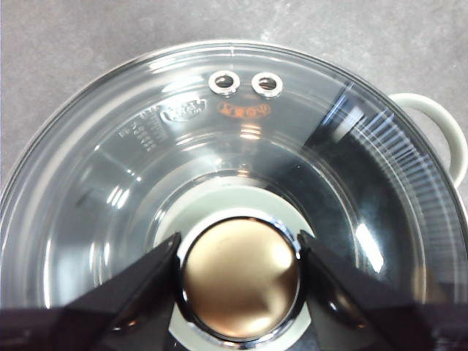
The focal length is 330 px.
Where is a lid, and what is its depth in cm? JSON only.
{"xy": [194, 131], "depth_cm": 17.2}
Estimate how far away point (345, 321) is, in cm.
8.6
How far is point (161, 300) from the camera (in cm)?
10.1
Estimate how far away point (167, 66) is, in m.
0.166
